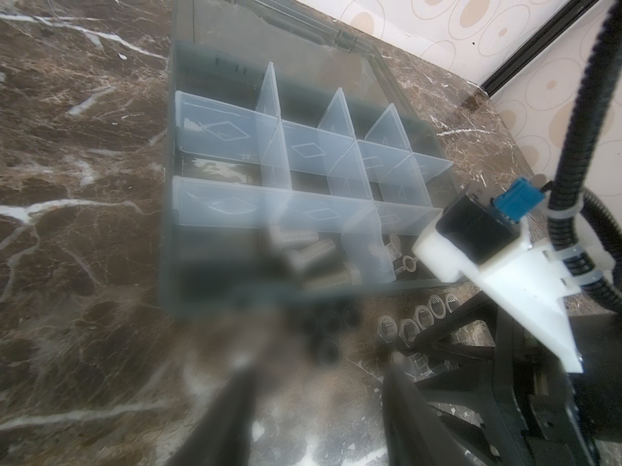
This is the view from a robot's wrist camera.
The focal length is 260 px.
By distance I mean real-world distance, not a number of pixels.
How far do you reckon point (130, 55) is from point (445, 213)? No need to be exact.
293 millimeters

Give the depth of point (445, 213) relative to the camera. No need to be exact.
140 millimeters

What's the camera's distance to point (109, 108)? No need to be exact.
214 millimeters

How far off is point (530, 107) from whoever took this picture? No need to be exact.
634 millimeters

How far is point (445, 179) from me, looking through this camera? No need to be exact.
314 millimeters

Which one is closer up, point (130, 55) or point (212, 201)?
point (212, 201)

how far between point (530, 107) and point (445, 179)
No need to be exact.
550 millimeters

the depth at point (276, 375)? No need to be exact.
186 millimeters

